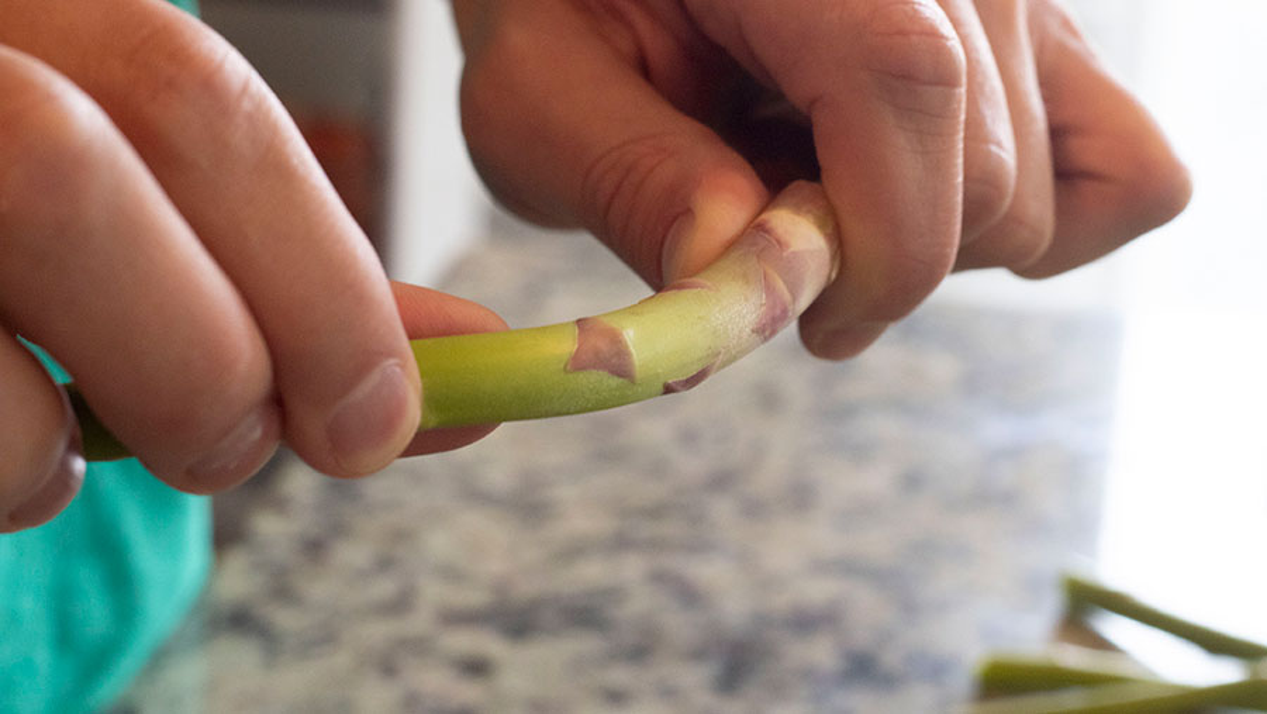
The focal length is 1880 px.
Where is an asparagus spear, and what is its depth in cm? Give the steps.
Location: (624, 334)
Edges: (89, 458), (832, 266)
Apparent size = √((832 - 89)² + (458 - 266)²) = 767 px
Actual size ≈ 9.5 cm
Distance = focal length · actual size / apparent size = 1880 · 9.5 / 767 = 23.3 cm
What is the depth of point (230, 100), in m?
0.212
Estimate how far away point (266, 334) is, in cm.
21.8
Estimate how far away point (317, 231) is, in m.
0.216
